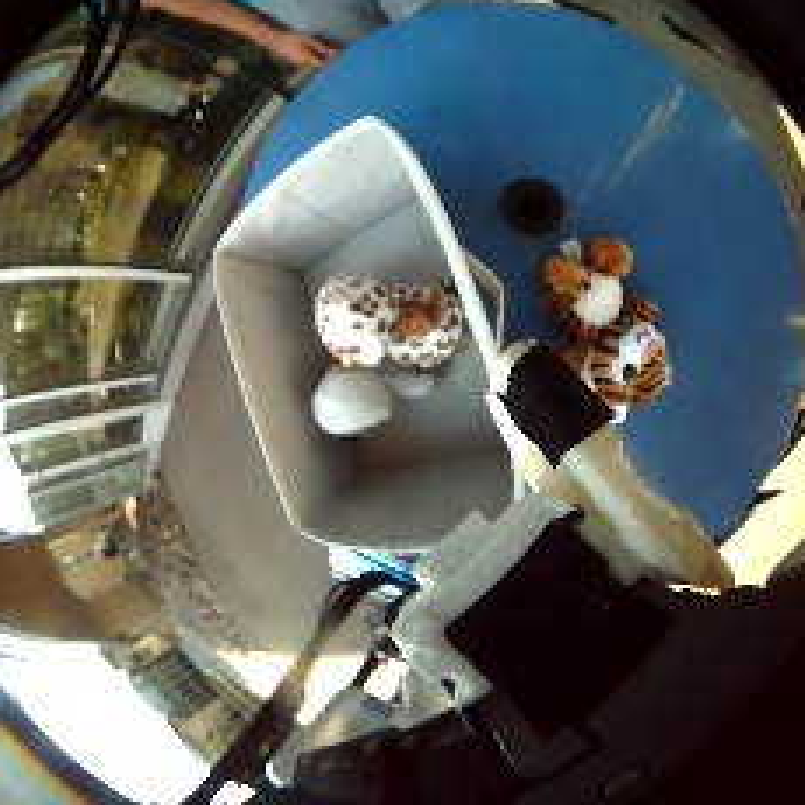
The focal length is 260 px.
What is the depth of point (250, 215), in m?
0.222
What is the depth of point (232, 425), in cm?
179.8
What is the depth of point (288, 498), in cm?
25.3
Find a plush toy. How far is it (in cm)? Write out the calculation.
Location: (386, 334)
Opposite edges: (384, 423), (389, 286)
Apparent size = sqrt((389 - 384)^2 + (423 - 286)^2) = 137 px
True size ≈ 13.2 cm
Depth = focal length * true size / apparent size = 260 * 13.2 / 137 = 25.1 cm
